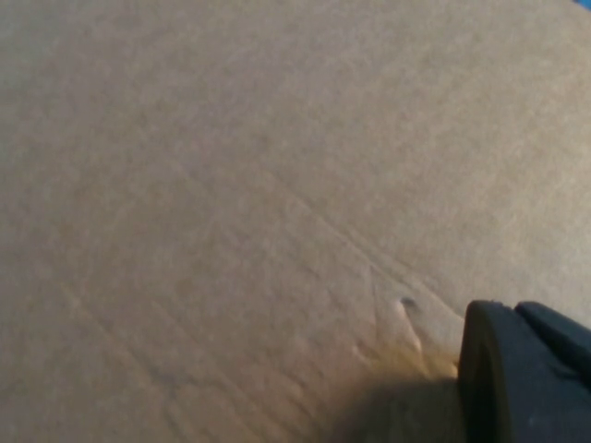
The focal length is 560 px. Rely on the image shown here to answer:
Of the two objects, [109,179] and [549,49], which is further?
[549,49]

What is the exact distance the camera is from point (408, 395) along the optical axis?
0.430 feet

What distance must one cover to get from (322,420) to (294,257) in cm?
4.1

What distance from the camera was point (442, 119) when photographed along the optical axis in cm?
18.5

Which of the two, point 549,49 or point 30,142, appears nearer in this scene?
point 30,142

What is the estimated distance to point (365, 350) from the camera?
13.5 centimetres

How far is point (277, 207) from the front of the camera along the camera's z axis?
15.3 cm

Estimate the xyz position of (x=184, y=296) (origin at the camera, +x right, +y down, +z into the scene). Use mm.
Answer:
(-25, 16, 133)

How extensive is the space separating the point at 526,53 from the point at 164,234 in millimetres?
157

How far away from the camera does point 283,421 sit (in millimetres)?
122

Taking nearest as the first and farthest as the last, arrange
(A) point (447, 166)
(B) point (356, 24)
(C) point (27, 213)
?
1. (C) point (27, 213)
2. (A) point (447, 166)
3. (B) point (356, 24)

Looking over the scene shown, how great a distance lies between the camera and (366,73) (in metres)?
0.191

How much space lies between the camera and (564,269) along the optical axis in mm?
161

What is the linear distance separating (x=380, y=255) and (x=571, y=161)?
0.267 feet

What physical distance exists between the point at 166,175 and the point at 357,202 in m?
0.054

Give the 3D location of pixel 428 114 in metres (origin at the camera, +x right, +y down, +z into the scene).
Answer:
(0.046, -0.038, 0.185)

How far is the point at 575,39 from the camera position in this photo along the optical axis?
224 millimetres

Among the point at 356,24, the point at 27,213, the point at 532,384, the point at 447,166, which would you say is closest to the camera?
the point at 532,384

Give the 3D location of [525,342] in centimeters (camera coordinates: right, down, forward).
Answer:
(3.9, 1.9, 9.3)

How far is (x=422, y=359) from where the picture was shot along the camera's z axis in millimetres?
137

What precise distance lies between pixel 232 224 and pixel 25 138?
0.196 ft

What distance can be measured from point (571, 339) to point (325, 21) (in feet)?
0.478

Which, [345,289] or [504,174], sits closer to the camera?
[345,289]
